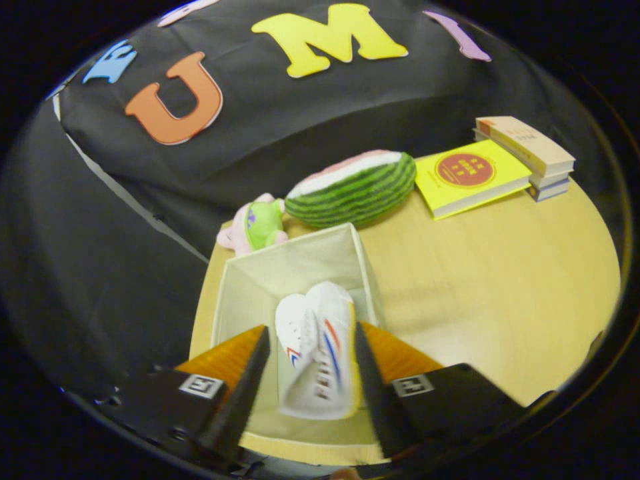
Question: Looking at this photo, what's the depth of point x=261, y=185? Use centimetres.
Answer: 66.6

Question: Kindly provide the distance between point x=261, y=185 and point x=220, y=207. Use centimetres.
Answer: 19.8

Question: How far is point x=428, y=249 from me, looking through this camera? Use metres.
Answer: 0.379

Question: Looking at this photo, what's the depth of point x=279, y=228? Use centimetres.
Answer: 48.1

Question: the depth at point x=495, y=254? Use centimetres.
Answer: 30.7

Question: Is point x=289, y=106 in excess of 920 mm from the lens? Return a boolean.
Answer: False

